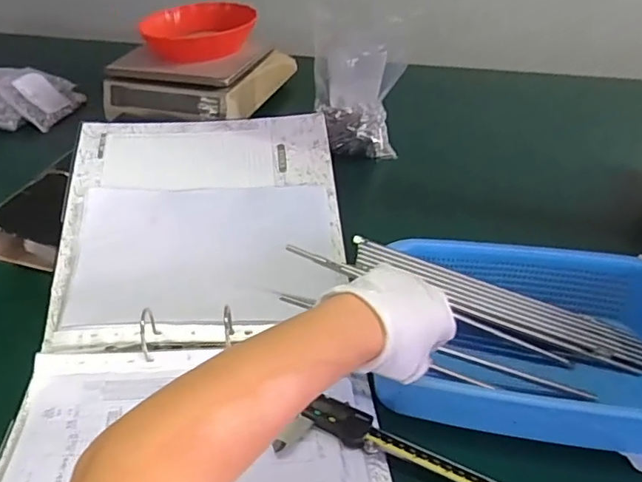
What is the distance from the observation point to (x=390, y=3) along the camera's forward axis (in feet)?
5.07

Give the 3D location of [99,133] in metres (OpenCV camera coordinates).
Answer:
(-0.309, -0.147, 0.738)

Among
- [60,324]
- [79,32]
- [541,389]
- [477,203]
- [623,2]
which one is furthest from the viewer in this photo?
[79,32]

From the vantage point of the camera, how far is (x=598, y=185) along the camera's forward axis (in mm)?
1047

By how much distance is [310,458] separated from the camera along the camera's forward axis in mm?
435

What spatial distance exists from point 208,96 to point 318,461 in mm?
665

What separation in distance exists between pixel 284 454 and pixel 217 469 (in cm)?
21.1

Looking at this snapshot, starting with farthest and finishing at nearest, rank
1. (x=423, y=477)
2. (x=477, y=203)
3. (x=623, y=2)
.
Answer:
(x=477, y=203), (x=623, y=2), (x=423, y=477)

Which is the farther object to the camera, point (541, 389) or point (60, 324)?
point (60, 324)

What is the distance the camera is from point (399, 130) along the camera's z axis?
1436 millimetres

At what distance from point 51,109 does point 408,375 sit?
92.1 cm

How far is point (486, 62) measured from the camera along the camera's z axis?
53.34 inches

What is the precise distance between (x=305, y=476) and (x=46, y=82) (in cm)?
96.6

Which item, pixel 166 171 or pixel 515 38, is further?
pixel 515 38

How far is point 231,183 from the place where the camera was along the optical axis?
725 mm

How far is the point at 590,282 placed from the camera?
596 mm

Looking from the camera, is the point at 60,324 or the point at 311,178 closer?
the point at 60,324

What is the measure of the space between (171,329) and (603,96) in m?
0.82

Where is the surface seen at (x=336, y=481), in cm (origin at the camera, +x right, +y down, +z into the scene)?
(1.1, 19.2, 41.7)

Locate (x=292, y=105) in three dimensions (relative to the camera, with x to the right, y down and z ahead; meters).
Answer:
(-0.072, -0.289, 1.236)

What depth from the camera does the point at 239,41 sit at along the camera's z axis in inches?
37.74

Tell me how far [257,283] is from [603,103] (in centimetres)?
70.9

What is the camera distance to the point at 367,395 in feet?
1.71
